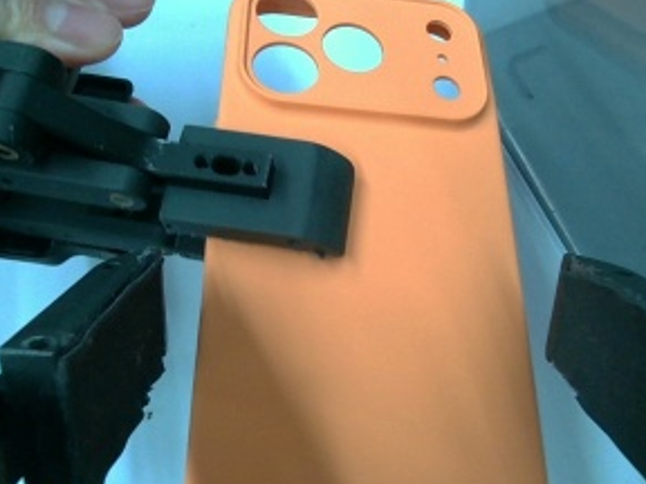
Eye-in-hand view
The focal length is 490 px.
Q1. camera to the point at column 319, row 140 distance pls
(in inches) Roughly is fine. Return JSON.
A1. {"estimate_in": 4}

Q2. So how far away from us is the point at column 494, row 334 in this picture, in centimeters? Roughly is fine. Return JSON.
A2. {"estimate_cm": 11}

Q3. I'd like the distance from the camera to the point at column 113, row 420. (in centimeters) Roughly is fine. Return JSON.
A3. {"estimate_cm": 7}

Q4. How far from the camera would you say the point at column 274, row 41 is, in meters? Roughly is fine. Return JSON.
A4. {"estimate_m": 0.12}

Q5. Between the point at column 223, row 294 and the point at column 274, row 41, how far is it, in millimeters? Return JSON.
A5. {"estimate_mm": 65}

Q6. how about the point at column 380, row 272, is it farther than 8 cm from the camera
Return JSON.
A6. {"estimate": true}

